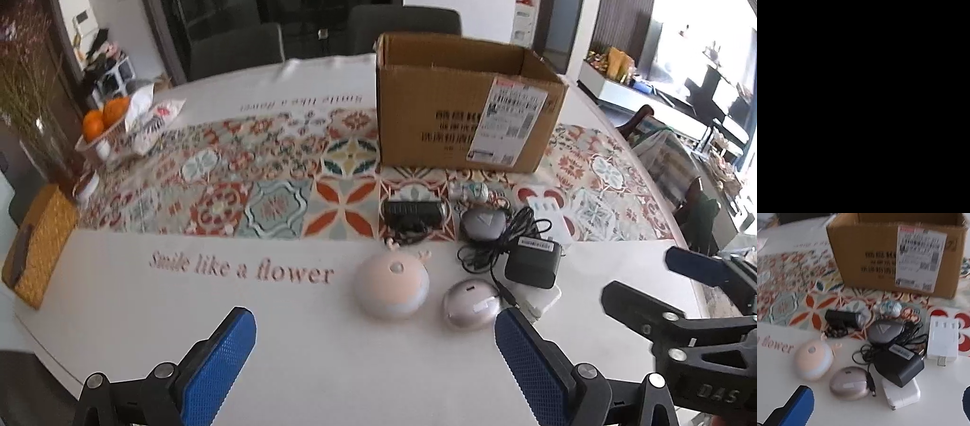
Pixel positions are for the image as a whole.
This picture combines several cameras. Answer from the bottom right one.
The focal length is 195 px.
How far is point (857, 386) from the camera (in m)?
0.258
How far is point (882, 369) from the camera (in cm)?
25.2
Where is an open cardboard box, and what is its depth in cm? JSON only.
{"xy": [897, 252], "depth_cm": 30.4}
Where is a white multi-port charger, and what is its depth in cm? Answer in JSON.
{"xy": [943, 339], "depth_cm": 29.9}
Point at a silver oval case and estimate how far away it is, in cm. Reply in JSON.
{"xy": [850, 383], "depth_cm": 25.9}
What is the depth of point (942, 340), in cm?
29.8
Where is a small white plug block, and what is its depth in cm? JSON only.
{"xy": [902, 394], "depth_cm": 24.3}
